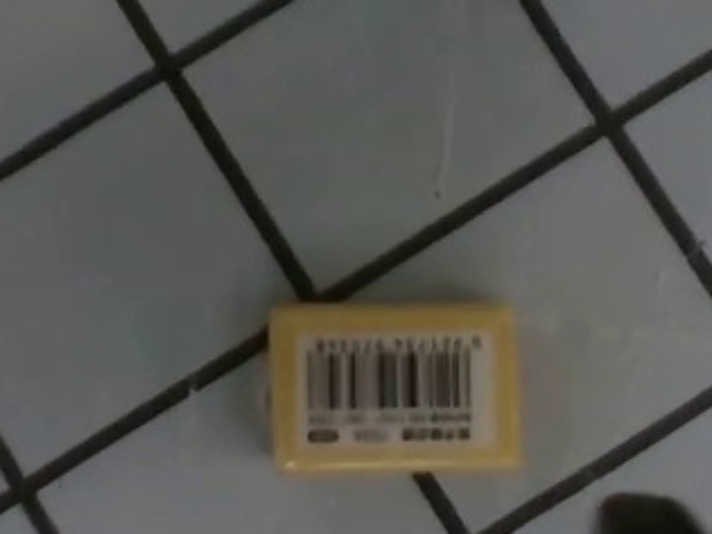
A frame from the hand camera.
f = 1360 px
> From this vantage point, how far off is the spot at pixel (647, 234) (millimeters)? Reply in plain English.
It's roughly 203 mm from the lens.
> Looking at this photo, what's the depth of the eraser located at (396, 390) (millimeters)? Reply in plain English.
It's roughly 191 mm from the lens.
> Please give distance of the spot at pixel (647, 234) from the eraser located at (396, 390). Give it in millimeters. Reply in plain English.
roughly 45 mm
